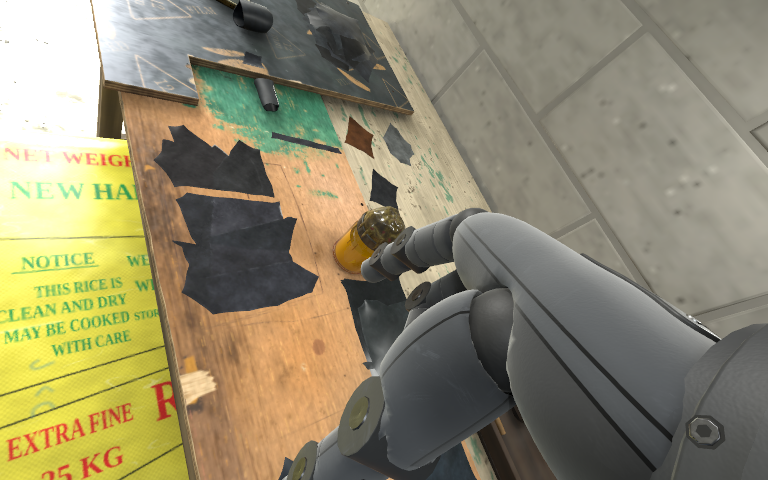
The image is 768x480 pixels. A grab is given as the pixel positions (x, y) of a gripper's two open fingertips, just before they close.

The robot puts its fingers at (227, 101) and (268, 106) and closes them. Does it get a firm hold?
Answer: No

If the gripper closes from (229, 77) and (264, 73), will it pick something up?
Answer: No

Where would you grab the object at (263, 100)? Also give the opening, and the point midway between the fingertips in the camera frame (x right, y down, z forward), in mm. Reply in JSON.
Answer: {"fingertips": [[250, 94], [279, 99]], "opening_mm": 46, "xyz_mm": [-178, -214, 544]}

